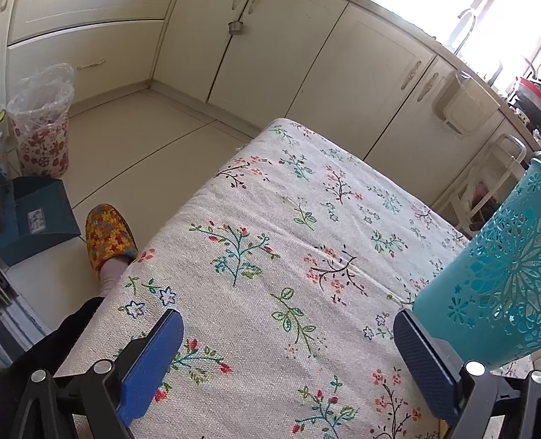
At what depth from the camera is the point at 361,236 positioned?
226 mm

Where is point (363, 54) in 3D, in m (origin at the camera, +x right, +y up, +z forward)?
(0.325, 0.613, 0.790)

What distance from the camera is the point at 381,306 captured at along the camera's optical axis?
0.588 feet

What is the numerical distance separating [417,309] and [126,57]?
129.7 centimetres

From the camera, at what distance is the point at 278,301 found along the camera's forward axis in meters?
0.149

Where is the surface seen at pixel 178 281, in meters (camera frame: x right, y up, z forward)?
(-0.049, -0.032, 0.130)

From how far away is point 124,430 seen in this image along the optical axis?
0.040 m

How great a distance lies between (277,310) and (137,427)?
0.099m

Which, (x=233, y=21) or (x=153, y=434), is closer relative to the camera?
(x=153, y=434)

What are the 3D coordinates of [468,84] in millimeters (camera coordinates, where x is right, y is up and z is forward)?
(629, 461, 593)

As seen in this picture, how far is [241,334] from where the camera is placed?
0.125 meters

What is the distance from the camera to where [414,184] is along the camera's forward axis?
3.251 ft

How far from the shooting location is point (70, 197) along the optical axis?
0.603m

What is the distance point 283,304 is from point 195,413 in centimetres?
8.1

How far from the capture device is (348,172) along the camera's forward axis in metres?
0.303

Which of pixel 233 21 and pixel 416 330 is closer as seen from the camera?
pixel 416 330

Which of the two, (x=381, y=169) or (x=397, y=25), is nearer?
(x=397, y=25)

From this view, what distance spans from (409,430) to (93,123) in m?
1.211

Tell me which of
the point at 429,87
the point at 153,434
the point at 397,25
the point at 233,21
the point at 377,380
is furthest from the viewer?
the point at 233,21

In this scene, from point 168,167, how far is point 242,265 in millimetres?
787

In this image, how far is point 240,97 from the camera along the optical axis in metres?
1.056

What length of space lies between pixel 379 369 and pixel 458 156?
1.046 m

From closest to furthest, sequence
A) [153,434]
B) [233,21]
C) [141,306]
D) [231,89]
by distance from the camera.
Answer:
[153,434] < [141,306] < [233,21] < [231,89]
